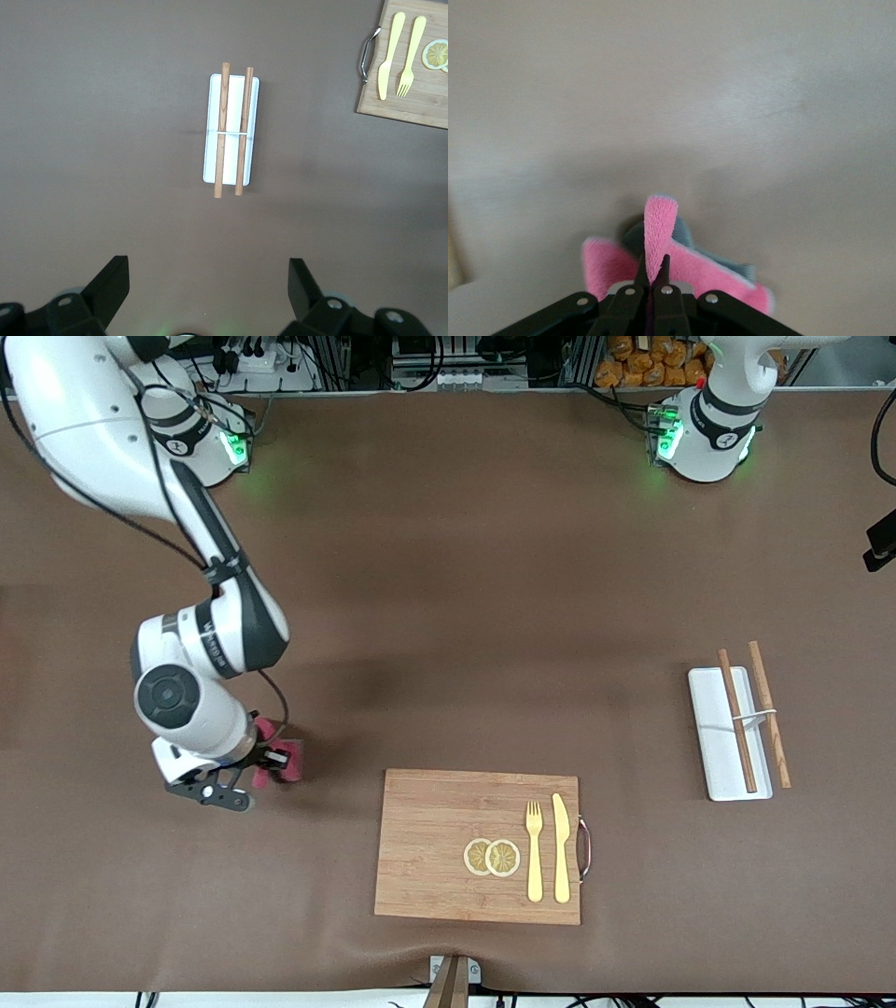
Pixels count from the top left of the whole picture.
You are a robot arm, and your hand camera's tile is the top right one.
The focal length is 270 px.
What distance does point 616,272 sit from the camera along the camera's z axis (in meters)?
0.166

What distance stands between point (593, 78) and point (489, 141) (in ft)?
0.343

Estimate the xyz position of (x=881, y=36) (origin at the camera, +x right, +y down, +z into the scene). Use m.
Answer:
(0.173, -0.111, 0.224)

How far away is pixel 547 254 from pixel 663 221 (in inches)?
5.70

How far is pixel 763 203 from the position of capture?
0.778 ft

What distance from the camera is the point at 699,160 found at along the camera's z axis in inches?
9.16

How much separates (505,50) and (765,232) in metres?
0.269

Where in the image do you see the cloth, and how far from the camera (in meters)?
(659, 227), 0.151 meters

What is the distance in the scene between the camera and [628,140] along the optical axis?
0.756 feet

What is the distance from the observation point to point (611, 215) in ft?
0.776

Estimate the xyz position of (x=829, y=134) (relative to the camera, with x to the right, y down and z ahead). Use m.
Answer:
(0.134, -0.030, 0.232)

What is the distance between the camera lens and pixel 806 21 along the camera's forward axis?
8.74 inches

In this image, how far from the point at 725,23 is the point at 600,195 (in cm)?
17.8

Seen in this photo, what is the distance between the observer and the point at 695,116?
0.751 feet

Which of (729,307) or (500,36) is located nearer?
(729,307)

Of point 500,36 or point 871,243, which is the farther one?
point 871,243

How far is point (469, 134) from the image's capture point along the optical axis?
228 mm
